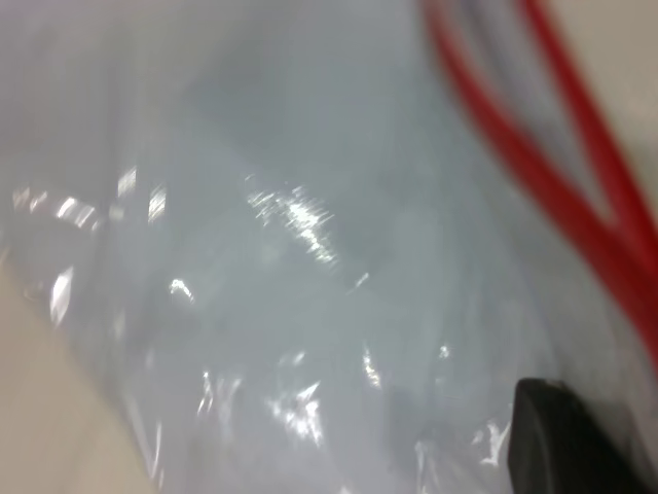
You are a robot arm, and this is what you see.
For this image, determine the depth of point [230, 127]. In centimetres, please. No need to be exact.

24

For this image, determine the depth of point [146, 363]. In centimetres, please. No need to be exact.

24

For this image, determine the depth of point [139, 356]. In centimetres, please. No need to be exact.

25

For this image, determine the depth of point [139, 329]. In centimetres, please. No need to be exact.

25

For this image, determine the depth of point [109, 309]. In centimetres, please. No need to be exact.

25

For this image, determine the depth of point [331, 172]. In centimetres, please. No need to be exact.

23

